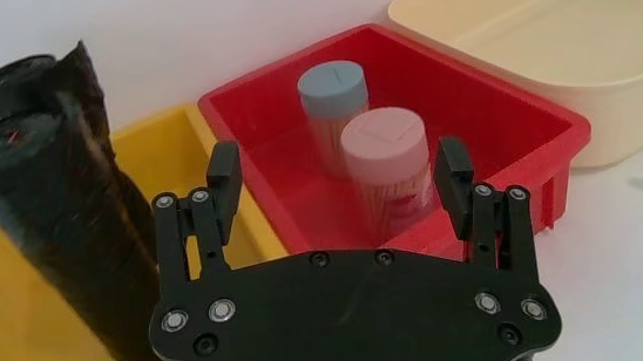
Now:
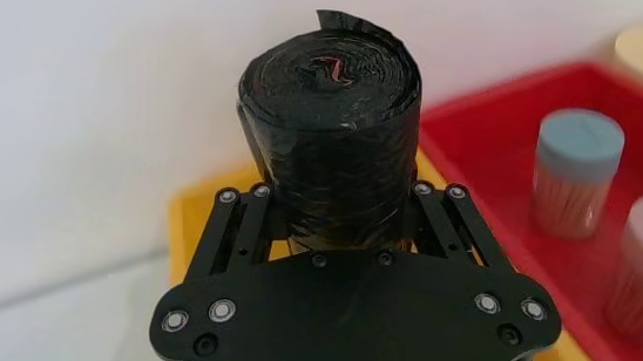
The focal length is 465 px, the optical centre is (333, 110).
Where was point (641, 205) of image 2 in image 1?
[354, 120]
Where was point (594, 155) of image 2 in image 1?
[335, 91]
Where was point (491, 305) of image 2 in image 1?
on the gripper
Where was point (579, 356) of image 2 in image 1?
[277, 243]
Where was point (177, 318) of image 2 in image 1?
on the gripper
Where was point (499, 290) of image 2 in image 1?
on the gripper
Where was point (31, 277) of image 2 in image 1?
out of view
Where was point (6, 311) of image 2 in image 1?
out of view
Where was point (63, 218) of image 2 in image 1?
out of view
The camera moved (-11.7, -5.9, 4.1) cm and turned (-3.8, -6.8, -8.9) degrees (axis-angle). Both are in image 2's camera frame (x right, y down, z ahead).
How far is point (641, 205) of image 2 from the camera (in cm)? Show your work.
In image 1: (354, 120)
Lens distortion: small
Corrected for the turn = (354, 120) rotated by (3.8, 6.8, 8.9) degrees = (410, 97)
Shift in x = 410 - 641 = -231 px
Pixels from centre = 410 - 333 = 77 px
Depth = (focal length * move right - pixels from centre * move ahead) / shift = (465 * (-11.7) - 77 * 4.1) / (-231) = (-5440.5 - 315.7) / (-231) = -5756.2 / (-231) = 24.9 cm
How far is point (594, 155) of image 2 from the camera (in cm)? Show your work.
In image 1: (335, 91)
Lens distortion: small
Corrected for the turn = (335, 91) rotated by (3.8, 6.8, 8.9) degrees = (396, 65)
Shift in x = 396 - 594 = -198 px
Pixels from centre = 396 - 333 = 63 px
Depth = (focal length * move right - pixels from centre * move ahead) / shift = (465 * (-11.7) - 63 * 4.1) / (-198) = (-5440.5 - 258.3) / (-198) = -5698.8 / (-198) = 28.8 cm
